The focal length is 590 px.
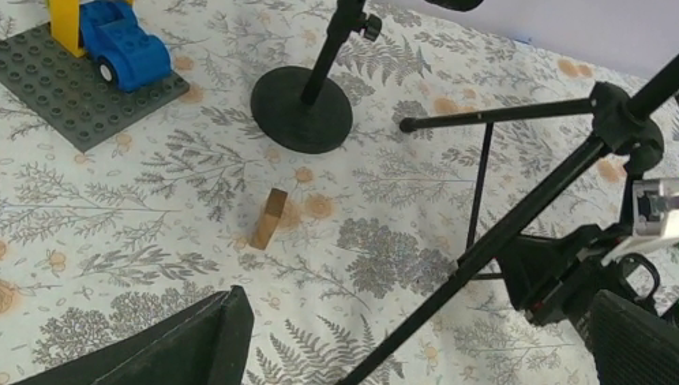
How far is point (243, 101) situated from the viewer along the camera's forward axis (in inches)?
25.52

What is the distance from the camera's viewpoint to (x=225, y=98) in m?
0.64

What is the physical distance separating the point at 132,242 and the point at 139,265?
0.88 inches

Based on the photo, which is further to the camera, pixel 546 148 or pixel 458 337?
pixel 546 148

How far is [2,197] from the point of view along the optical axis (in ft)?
1.67

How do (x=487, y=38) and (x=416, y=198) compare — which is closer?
(x=416, y=198)

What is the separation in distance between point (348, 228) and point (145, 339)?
494 millimetres

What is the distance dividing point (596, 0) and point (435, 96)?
0.33 metres

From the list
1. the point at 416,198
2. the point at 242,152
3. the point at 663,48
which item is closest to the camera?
the point at 242,152

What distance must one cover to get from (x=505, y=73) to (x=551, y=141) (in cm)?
12.5

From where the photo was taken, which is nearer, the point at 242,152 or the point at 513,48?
the point at 242,152

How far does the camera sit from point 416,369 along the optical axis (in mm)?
541

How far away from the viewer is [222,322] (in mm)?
133

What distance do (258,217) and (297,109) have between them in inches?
5.31

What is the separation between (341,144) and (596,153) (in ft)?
1.04

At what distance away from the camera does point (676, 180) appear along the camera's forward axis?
1.291 feet

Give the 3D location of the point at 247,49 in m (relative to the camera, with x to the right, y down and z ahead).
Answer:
(-0.101, -0.160, 0.692)

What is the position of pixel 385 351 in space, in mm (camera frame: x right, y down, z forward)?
(38, 128, 467)

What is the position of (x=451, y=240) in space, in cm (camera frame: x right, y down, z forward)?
(12.6, 5.4, 64.0)

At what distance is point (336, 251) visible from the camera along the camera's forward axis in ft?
1.91

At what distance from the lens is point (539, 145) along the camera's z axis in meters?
0.78

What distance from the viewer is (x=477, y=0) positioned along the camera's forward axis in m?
0.40

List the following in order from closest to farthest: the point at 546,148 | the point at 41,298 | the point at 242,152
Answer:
the point at 41,298
the point at 242,152
the point at 546,148
